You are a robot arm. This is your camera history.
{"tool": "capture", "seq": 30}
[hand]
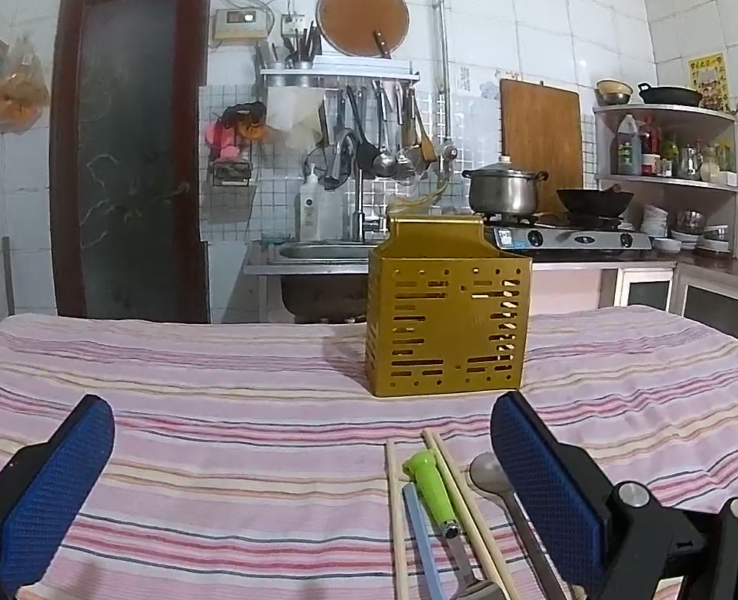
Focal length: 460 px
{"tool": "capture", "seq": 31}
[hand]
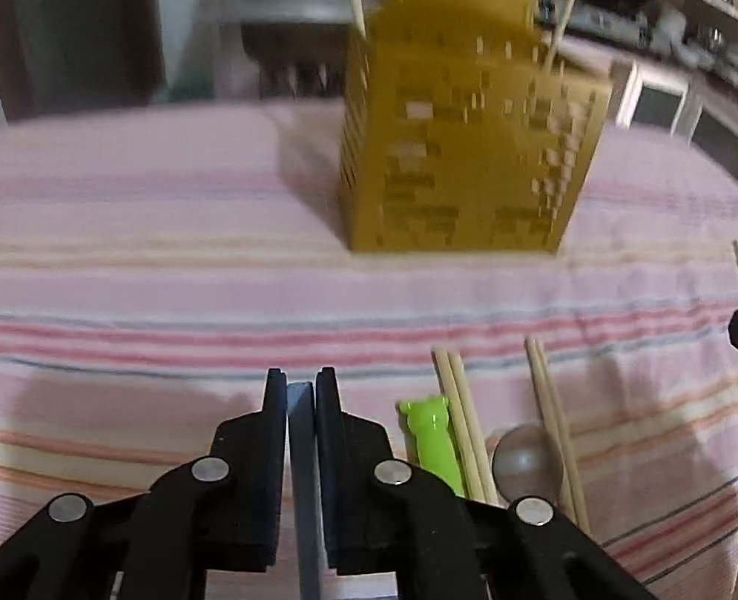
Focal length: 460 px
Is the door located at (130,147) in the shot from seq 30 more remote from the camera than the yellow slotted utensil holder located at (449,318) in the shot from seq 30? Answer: yes
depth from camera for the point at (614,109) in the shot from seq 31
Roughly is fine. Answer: 118 centimeters
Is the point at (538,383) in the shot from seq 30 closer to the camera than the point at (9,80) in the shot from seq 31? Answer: yes
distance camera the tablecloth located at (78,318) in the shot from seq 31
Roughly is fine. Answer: 21 centimeters
